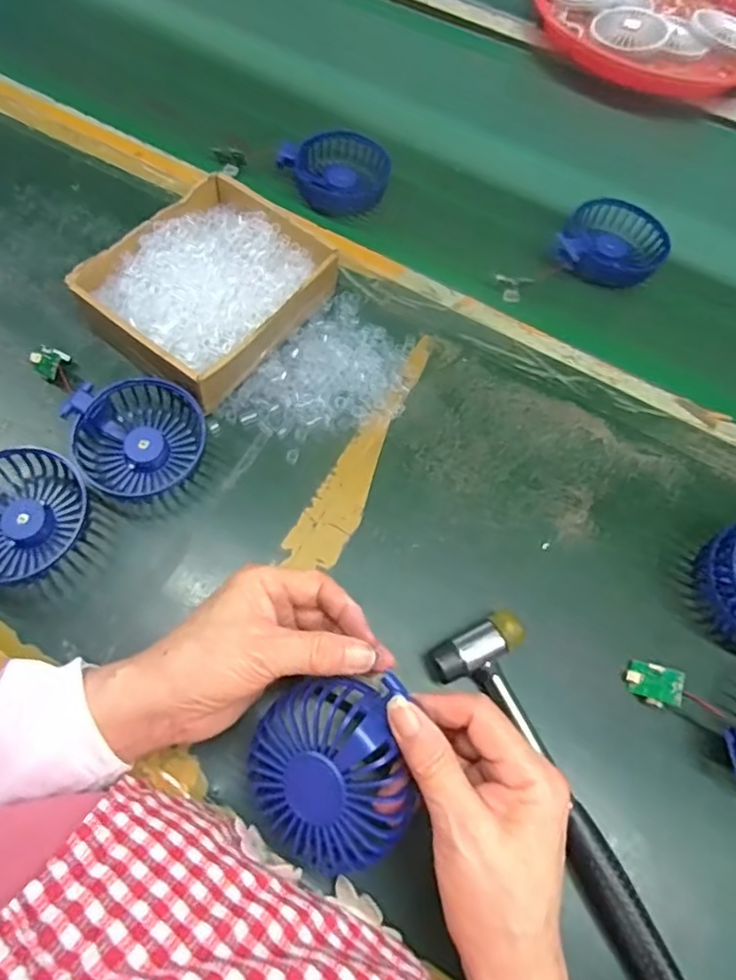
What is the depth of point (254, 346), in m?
0.461
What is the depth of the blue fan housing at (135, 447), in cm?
43.9
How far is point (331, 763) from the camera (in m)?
0.291
